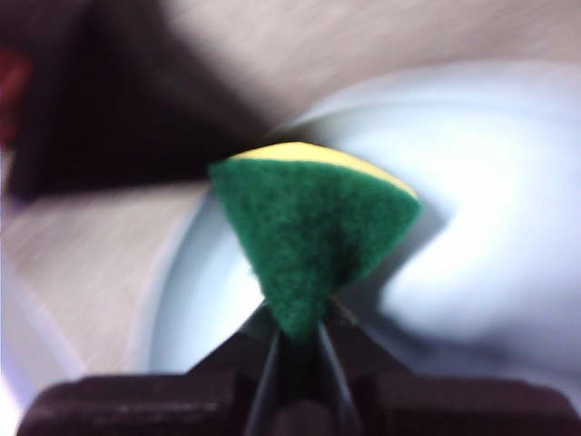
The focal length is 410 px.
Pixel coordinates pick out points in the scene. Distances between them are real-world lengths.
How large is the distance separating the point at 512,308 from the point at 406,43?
0.21 meters

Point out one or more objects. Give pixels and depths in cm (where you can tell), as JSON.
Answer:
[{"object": "folded cloth", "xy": [314, 237], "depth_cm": 11.6}, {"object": "plate", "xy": [490, 209]}]

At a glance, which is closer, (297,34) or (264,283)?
(264,283)

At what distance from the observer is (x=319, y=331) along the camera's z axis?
0.10 meters

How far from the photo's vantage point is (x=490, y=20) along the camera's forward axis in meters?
0.31

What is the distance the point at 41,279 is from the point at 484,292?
0.32 m

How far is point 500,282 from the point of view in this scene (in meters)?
0.22

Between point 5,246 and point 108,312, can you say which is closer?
point 108,312

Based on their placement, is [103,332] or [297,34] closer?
[103,332]

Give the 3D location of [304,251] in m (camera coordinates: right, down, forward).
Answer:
(0.002, 0.009, 0.112)

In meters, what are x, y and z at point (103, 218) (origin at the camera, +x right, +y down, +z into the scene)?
(-0.154, 0.001, 0.326)

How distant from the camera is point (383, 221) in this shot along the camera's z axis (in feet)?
0.47

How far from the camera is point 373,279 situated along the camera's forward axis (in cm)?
23.3

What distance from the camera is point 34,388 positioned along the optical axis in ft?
0.93

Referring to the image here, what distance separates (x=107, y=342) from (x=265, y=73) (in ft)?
0.78

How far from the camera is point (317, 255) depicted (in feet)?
0.37

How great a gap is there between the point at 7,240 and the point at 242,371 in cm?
35.1

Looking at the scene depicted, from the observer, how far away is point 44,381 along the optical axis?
0.28 metres
